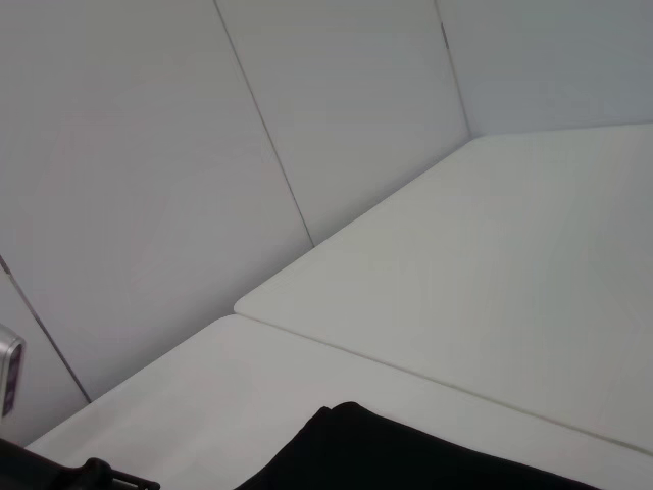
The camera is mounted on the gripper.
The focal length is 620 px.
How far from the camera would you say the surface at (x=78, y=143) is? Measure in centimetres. 74.3
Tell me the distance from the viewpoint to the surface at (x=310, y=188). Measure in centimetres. 95.3
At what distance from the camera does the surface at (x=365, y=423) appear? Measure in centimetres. 52.3
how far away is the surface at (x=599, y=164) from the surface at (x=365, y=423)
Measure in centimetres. 52.3
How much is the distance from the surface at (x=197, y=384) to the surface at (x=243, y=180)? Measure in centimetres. 31.2
